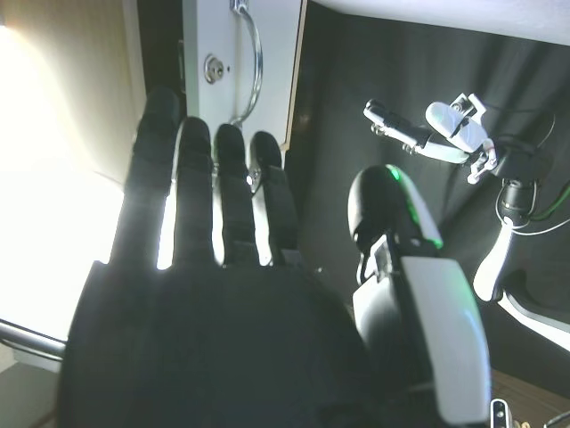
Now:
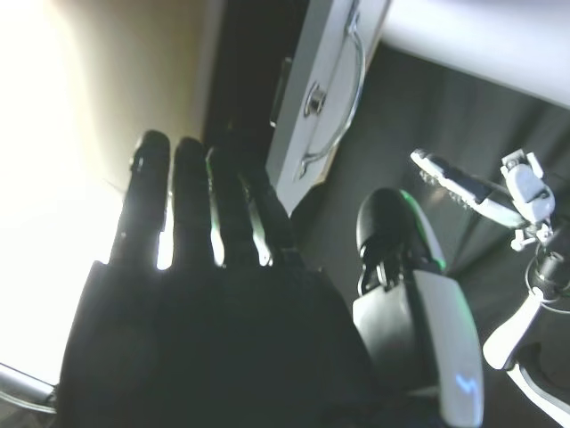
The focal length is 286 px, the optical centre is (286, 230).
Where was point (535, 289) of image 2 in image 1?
[506, 219]
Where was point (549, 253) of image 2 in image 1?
[508, 182]
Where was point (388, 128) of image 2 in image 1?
[358, 92]
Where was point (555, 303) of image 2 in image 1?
[525, 228]
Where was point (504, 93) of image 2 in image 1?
[462, 34]
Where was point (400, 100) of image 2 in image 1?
[364, 62]
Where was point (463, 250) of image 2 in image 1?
[450, 197]
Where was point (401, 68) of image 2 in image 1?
[358, 30]
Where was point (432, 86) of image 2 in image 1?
[392, 43]
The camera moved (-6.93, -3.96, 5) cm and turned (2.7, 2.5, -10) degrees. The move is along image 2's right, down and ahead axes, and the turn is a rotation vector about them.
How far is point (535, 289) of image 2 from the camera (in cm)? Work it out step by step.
In image 1: (506, 219)
Lens distortion: too large to triangulate
Estimated depth ≈ 52.5 cm
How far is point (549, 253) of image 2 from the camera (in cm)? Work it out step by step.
In image 1: (508, 182)
Lens distortion: too large to triangulate
Estimated depth ≈ 48.8 cm
